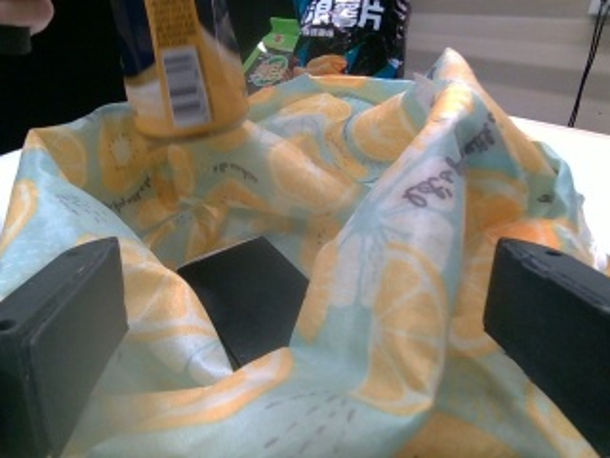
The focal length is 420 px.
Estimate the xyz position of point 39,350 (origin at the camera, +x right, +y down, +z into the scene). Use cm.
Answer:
(-3.9, 1.8, 5.7)

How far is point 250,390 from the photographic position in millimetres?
74

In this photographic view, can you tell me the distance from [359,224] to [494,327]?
0.035 m

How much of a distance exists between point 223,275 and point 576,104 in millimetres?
1468

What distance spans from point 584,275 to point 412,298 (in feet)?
0.091

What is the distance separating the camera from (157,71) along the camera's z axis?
6.93 inches

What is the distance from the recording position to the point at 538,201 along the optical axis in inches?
4.02

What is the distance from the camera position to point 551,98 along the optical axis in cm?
135.7

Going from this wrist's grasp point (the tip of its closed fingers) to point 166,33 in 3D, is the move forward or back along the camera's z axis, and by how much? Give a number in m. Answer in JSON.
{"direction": "forward", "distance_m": 0.057}

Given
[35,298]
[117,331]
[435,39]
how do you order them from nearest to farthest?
[35,298] → [117,331] → [435,39]

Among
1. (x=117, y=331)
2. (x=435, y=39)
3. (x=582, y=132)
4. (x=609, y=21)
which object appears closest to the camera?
(x=117, y=331)

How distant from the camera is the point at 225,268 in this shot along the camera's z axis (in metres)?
0.191

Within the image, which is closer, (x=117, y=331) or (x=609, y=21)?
(x=117, y=331)

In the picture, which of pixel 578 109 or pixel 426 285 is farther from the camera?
pixel 578 109

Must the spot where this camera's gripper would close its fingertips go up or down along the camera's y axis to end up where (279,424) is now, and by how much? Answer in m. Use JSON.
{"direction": "down", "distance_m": 0.024}

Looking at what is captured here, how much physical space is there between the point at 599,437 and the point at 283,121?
0.188 metres

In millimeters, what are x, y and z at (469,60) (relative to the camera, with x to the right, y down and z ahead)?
(553, -571, 1454)

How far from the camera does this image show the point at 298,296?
17.7 centimetres

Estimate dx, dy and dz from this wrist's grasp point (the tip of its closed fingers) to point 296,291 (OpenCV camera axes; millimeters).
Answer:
(-2, 18, 68)

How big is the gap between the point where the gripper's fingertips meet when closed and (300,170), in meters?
0.104

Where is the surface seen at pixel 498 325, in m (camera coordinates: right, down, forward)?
(0.038, 0.019, 0.085)

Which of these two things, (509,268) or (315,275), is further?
(315,275)

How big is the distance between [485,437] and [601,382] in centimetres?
3.5

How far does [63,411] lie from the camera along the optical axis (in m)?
0.063

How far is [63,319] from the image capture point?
0.064 metres

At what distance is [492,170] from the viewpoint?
0.103 m

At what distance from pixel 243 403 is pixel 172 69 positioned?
15.3 centimetres
